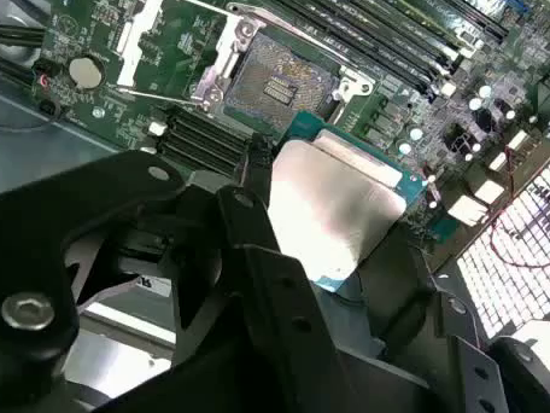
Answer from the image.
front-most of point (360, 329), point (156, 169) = point (156, 169)
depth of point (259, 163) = 5.2 in
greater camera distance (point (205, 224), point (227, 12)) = point (227, 12)
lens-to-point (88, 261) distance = 3.6 in
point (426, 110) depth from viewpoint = 12.5 in
